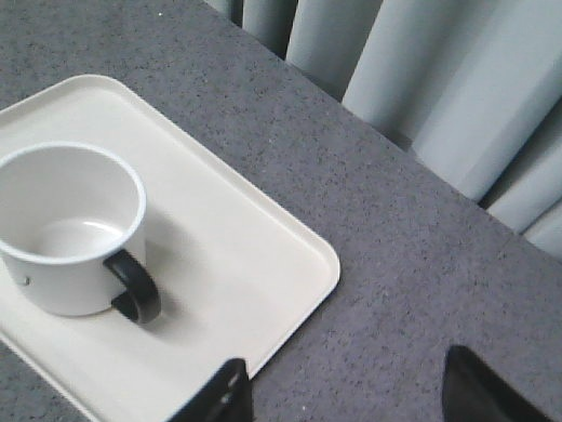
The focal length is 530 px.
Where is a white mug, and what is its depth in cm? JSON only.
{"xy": [72, 199], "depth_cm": 38.6}
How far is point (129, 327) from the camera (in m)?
0.383
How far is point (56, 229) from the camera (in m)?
0.400
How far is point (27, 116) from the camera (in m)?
0.452
